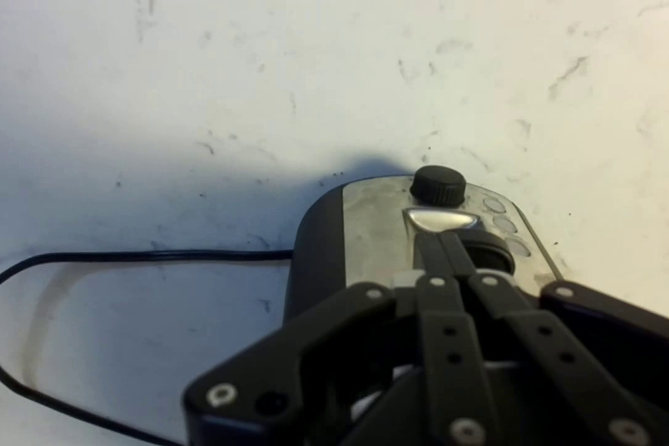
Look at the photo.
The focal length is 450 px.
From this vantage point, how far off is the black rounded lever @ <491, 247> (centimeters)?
Roughly 20.0 cm.
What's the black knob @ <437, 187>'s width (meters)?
Roughly 0.027 m.
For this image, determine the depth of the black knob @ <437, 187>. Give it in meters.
Roughly 0.227 m.
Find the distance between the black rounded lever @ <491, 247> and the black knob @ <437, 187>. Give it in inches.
Roughly 1.7 in.
